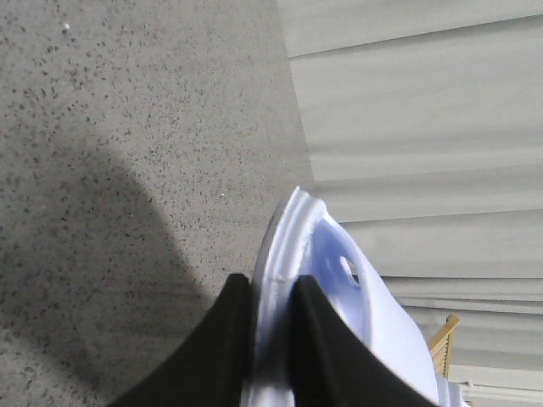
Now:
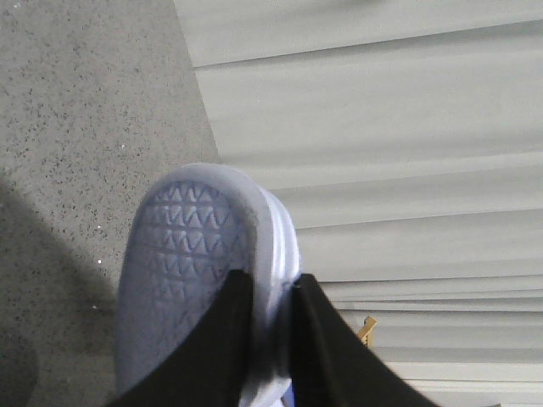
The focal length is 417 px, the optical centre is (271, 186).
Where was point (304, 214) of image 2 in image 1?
[387, 205]
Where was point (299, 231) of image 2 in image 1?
[380, 223]
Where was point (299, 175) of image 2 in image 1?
[384, 164]
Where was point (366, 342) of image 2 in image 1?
[445, 342]
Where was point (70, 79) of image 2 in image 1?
[205, 59]
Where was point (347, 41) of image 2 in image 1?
[444, 25]
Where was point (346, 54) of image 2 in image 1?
[442, 38]
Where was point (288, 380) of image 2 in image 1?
moved
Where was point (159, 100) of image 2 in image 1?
[263, 85]
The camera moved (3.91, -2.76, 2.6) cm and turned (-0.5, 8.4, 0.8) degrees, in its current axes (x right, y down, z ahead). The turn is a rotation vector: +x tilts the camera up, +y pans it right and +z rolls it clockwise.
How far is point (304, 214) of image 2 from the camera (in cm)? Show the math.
In image 1: (387, 205)
Lens distortion: small
Without the rotation = (387, 205) rotated by (0.5, -8.4, -0.8) degrees = (323, 200)
Disparity in x = 323 - 304 = 19 px
Pixels from centre = 323 - 271 = 52 px
Depth = (focal length * move right - pixels from centre * move ahead) / disparity = (417 * 3.91 - 52 * 2.6) / 19 = (1630.47 - 135.2) / 19 = 1495.27 / 19 = 78.7 cm
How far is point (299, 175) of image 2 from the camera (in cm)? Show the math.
In image 1: (384, 164)
Lens distortion: small
Without the rotation = (384, 164) rotated by (0.5, -8.4, -0.8) degrees = (320, 160)
Disparity in x = 320 - 299 = 21 px
Pixels from centre = 320 - 271 = 49 px
Depth = (focal length * move right - pixels from centre * move ahead) / disparity = (417 * 3.91 - 49 * 2.6) / 21 = (1630.47 - 127.4) / 21 = 1503.07 / 21 = 71.6 cm
